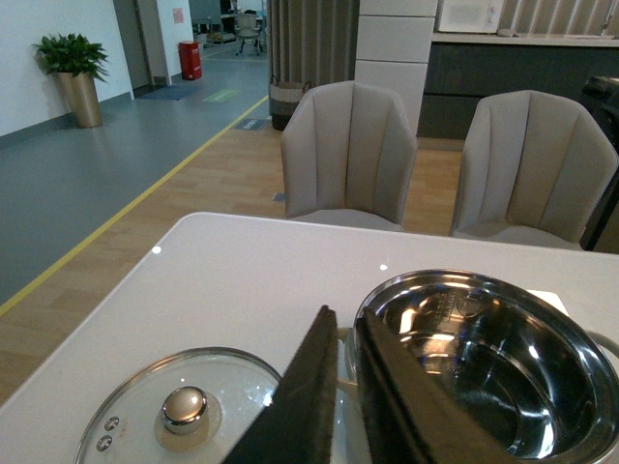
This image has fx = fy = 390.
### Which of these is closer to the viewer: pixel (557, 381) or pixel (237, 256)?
Pixel (557, 381).

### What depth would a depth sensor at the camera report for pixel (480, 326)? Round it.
Approximately 45 centimeters.

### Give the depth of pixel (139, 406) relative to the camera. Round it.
Approximately 46 centimeters.

